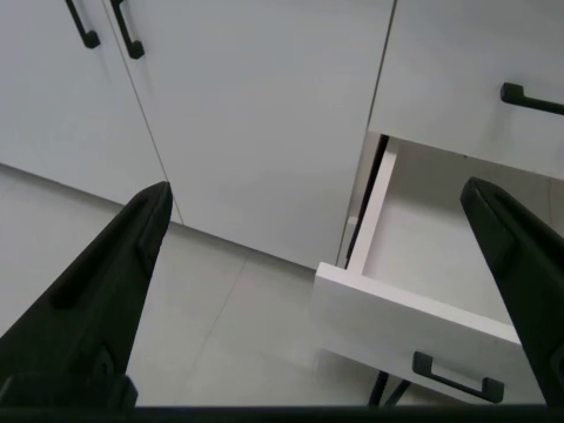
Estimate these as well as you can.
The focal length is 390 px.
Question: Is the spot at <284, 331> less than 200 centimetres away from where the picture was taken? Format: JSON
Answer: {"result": true}

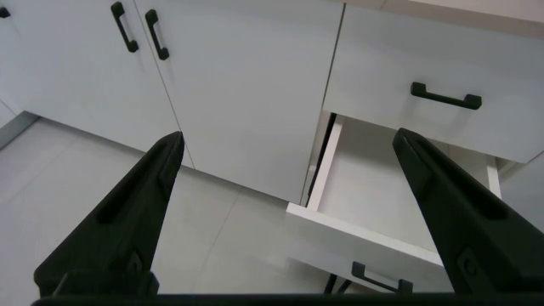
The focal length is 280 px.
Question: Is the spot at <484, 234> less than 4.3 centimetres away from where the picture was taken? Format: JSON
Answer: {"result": false}

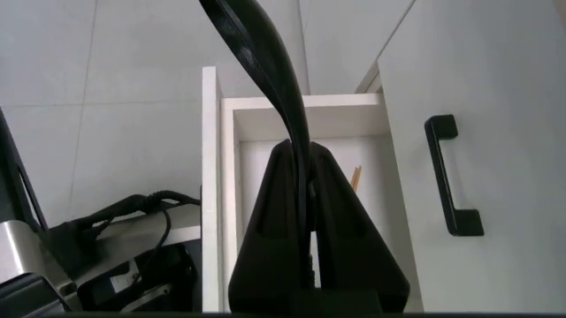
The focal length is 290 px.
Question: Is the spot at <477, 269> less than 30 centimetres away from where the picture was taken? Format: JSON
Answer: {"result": true}

